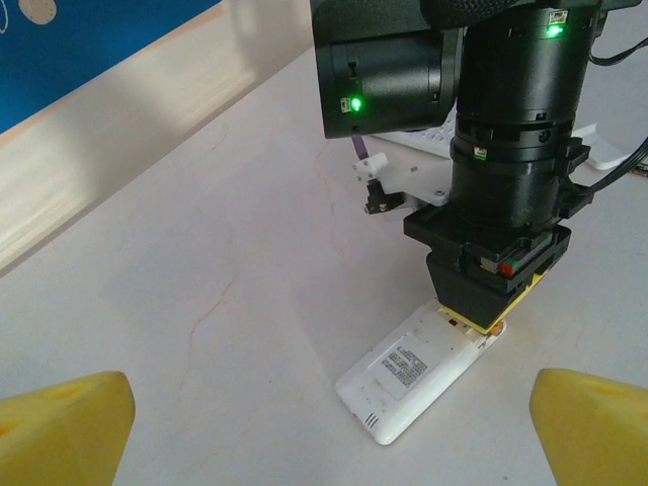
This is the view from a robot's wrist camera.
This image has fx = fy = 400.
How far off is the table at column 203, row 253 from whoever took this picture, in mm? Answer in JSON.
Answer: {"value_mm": 429}
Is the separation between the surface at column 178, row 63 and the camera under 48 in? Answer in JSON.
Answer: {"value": true}
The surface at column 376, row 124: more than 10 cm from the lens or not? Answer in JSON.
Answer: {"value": true}
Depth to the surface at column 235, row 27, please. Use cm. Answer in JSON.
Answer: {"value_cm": 62.3}
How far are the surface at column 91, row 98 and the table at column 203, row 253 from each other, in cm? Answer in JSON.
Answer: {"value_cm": 28.0}
